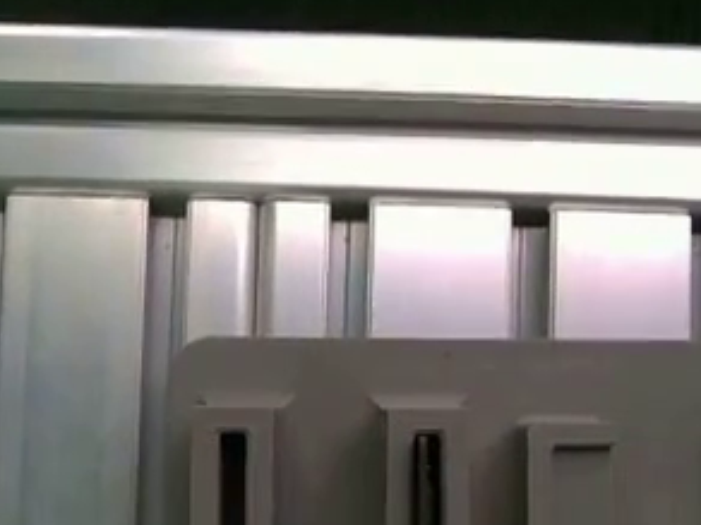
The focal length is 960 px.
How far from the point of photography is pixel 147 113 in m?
0.212

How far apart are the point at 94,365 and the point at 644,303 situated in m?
0.119

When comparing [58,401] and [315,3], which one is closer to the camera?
[58,401]

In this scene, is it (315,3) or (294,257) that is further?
(315,3)

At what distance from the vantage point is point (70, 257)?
205 mm

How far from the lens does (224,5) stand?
41.65 inches

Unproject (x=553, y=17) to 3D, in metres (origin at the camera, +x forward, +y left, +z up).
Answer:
(1.063, -0.219, 0.263)

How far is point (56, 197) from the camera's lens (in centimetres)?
20.7

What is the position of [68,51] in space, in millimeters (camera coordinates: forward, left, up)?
(210, 61, 45)

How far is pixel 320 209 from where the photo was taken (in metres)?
0.208

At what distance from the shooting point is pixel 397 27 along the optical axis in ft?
3.474

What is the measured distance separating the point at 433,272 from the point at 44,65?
9.5 cm

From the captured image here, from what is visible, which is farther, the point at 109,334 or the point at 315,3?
the point at 315,3

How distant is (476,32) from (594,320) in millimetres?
896

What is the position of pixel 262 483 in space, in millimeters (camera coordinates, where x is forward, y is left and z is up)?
(171, 16, -40)

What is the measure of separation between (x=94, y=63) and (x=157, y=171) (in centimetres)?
2.7

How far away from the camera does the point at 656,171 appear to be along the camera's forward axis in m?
0.212

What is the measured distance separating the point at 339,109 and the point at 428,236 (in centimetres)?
3.4

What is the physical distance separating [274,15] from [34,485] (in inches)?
36.00

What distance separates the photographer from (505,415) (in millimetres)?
196

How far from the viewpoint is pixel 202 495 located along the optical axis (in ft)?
0.559
